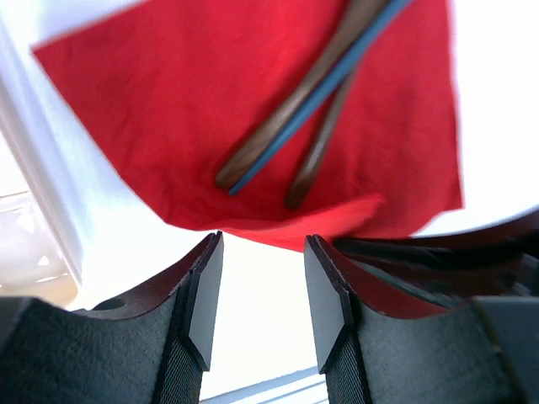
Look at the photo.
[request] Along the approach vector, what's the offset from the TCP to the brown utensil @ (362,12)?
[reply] 0.082 m.
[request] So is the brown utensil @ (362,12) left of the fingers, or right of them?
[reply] Right.
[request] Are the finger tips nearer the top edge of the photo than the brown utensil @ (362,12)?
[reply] No.
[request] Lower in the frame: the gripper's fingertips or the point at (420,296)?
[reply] The point at (420,296).
